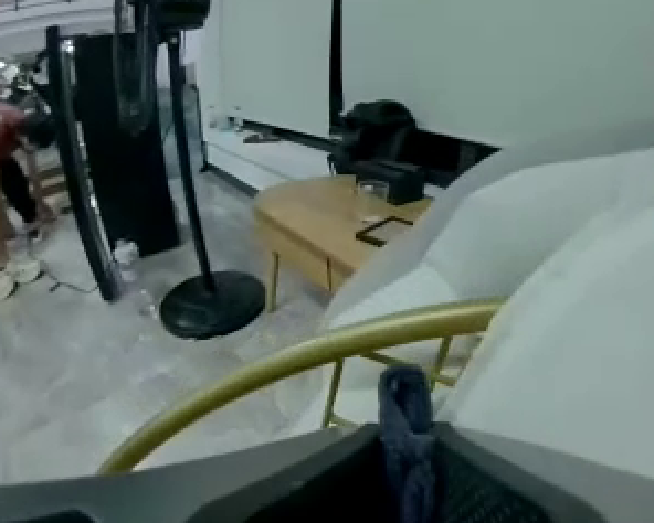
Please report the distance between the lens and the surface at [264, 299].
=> 4.4 ft or so.
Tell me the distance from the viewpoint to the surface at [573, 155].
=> I'd estimate 0.7 ft.
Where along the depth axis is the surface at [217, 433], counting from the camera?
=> It's 2.9 ft away.
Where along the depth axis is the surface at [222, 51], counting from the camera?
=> Maybe 8.7 ft.
